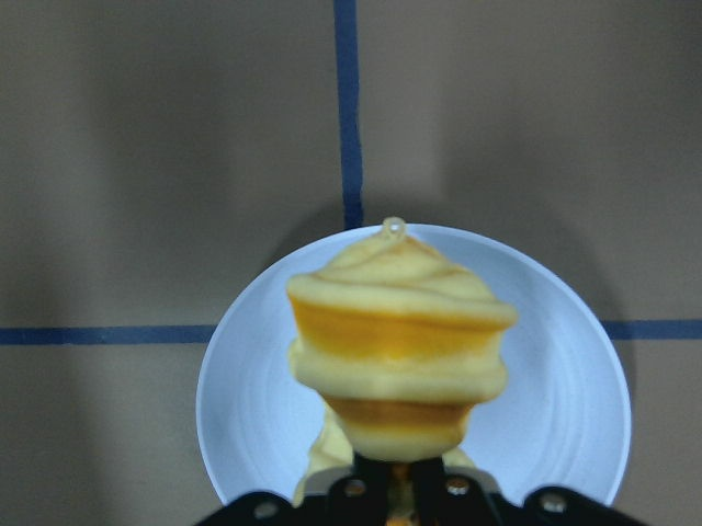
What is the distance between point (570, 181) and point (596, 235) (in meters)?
0.028

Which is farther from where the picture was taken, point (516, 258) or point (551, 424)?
point (551, 424)

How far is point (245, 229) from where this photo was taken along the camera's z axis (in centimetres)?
25.7

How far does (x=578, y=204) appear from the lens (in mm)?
235

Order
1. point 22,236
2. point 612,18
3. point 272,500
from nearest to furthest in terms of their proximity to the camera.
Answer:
point 272,500
point 612,18
point 22,236

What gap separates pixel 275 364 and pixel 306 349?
0.468 feet

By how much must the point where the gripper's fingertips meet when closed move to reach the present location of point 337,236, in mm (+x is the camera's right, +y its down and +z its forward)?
(-19, -70, 69)

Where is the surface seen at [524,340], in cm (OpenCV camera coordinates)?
(8.4, 3.8, 25.0)

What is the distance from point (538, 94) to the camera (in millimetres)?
227

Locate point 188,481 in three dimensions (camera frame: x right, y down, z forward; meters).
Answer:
(-0.095, 0.126, 0.294)

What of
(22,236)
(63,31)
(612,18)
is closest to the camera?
(612,18)

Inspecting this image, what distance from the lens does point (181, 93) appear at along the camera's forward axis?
24.6 cm

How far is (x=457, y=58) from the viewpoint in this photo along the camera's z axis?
228 mm

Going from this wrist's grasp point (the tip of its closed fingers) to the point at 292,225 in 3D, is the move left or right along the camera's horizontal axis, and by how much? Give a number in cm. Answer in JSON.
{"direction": "left", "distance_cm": 4.2}

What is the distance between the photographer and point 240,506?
4.18 inches

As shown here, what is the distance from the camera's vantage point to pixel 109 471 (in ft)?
0.981

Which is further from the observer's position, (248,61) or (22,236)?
(22,236)

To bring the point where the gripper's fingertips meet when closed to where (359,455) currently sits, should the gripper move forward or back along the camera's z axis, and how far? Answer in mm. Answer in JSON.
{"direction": "back", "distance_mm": 28}

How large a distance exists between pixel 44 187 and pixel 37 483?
0.594 feet

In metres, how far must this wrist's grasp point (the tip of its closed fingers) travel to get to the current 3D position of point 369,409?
0.046

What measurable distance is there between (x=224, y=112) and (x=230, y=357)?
11.9 centimetres

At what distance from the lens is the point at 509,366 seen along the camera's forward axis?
25.5cm

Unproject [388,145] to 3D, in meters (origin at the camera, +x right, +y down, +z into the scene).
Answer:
(0.017, -0.055, 0.240)

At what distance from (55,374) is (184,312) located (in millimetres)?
89

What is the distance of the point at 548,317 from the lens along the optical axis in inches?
9.42

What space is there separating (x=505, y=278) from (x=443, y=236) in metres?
0.037

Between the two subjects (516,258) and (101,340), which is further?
(101,340)
